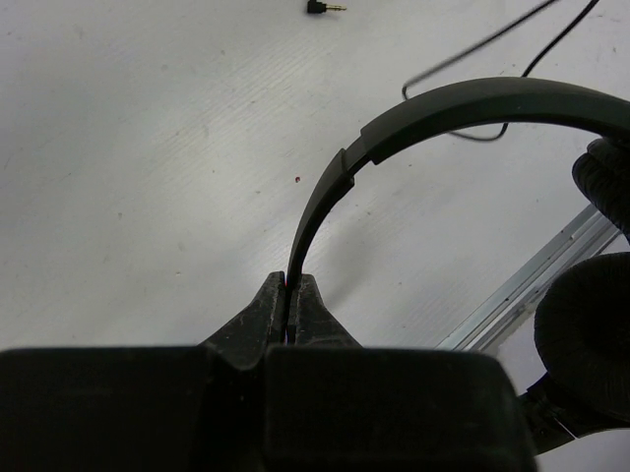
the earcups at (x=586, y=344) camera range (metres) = 0.158
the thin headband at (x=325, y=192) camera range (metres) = 0.110
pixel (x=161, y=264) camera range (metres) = 0.270
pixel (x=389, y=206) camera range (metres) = 0.313
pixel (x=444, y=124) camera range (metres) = 0.095
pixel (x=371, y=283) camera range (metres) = 0.315
